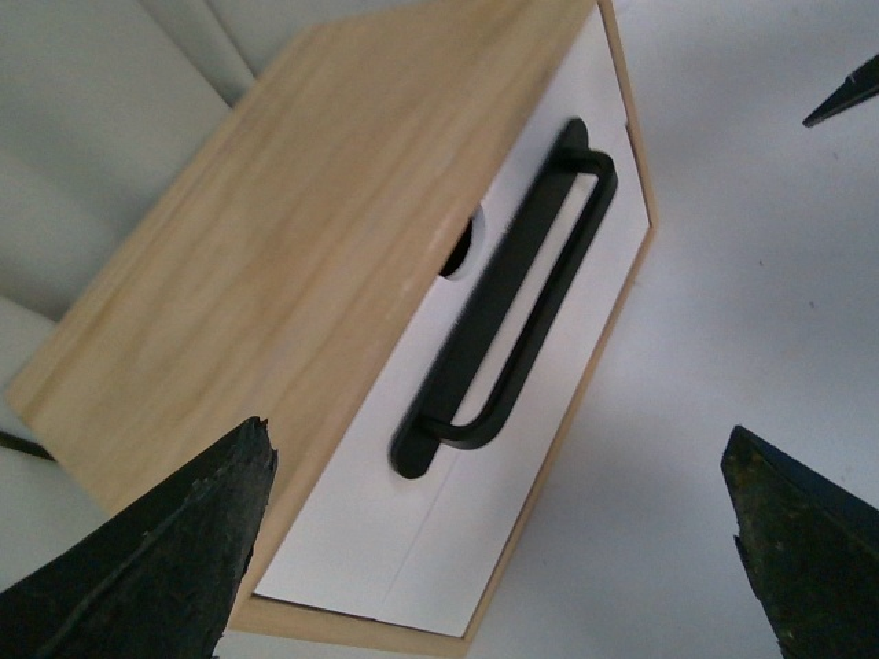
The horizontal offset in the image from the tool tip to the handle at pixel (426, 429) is 1.4 cm left.
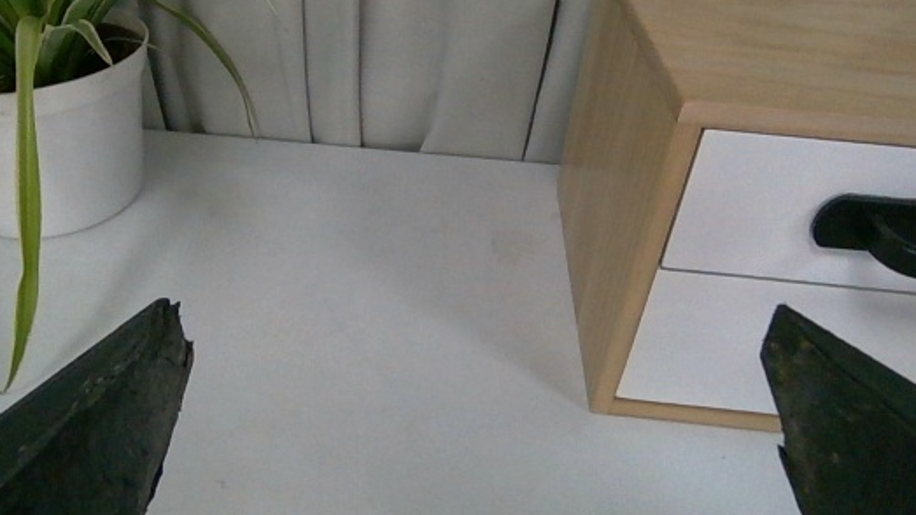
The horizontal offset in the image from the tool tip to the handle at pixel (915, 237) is 21.8 cm right.
